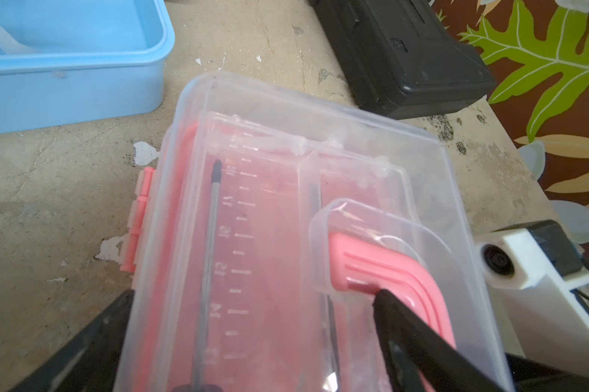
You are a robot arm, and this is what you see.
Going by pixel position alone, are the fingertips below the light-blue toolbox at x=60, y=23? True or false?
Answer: true
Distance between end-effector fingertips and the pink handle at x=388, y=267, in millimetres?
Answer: 57
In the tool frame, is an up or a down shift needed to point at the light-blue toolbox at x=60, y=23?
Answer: up
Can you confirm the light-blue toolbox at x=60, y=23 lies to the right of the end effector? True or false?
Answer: false
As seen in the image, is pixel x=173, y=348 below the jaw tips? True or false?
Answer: true
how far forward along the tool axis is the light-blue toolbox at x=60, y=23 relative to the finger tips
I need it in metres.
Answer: 0.193
